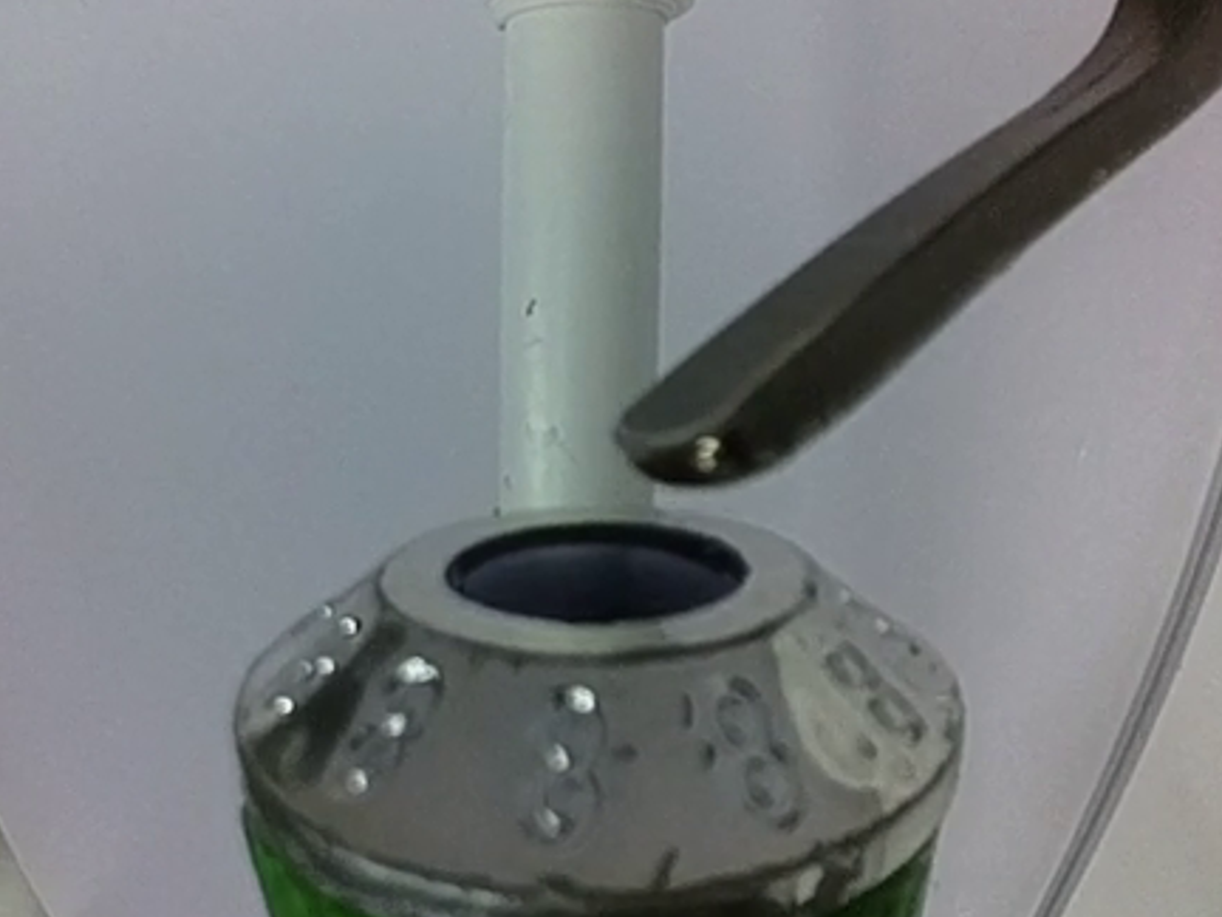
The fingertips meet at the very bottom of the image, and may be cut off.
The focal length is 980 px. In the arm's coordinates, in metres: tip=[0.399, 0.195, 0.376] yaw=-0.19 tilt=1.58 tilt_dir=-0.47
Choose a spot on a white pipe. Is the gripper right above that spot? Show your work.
White pipe: at (572, 202)
Where the gripper would land: right of the picture
Offset right in the picture ~ 0.059 m (measured parallel to the ground, though from here the point appears left of the landing spot)
Offset up in the picture ~ -0.073 m
Picture right, in the arm's axes = (cos(yaw), sin(yaw)) = (cos(-0.19), sin(-0.19)) = (0.982, -0.189)
Picture up, in the arm's axes = (-sin(yaw), cos(yaw)) = (0.189, 0.982)
Move = offset right * picture right + offset up * picture up = 0.059 * (0.982, -0.189) + (-0.073) * (0.189, 0.982) = (0.044, -0.083) m
Target = tip + move = (0.399, 0.195) + (0.044, -0.083) = (0.443, 0.112) m
Distance to move = sqrt(0.044**2 + (-0.083)**2) = 0.094 m
Lined up (within 0.02 m)? 0.094 >= 0.02, so no
